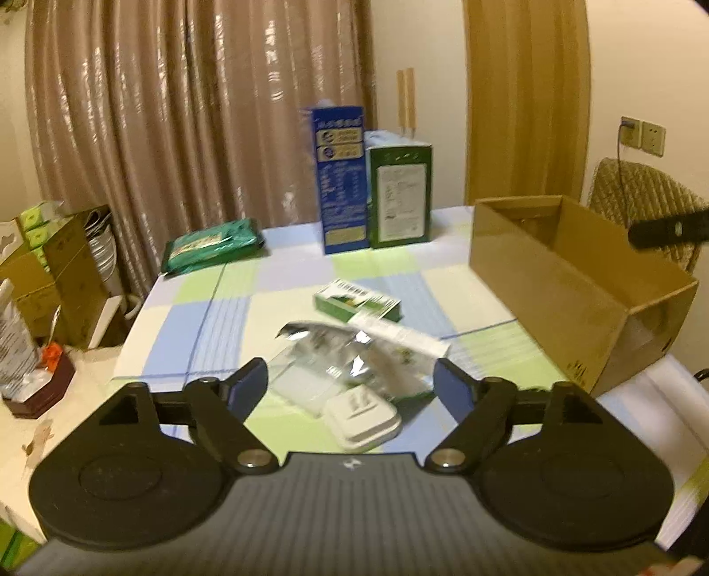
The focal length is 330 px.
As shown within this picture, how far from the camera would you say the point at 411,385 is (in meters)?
0.325

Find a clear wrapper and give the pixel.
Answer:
(319,355)

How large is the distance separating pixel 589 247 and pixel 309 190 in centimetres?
128.3

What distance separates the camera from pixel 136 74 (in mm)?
1028

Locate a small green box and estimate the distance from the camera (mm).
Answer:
(357, 302), 454 mm

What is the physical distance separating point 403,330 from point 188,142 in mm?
1351

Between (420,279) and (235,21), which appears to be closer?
(420,279)

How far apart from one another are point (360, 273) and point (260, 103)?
3.837 ft

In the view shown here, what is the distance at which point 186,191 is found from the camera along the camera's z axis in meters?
1.381

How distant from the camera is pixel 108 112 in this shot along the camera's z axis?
3.467 feet

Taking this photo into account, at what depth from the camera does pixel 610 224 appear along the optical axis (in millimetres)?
425

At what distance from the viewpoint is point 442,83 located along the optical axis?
795mm

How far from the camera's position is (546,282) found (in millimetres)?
359

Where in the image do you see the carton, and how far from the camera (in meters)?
(554, 284), 0.343 meters

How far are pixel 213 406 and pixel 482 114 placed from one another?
0.883 meters

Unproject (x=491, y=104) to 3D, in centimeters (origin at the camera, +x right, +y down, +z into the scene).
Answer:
(36.2, -47.0, 71.4)

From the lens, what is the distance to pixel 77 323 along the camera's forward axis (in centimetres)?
84.5

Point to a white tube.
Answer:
(399, 335)

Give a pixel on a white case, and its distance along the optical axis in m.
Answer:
(362, 417), 0.296 m

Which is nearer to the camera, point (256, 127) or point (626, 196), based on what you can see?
point (626, 196)

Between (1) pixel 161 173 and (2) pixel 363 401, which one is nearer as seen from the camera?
(2) pixel 363 401

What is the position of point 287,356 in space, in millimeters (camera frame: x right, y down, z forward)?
(-83, 91, 414)
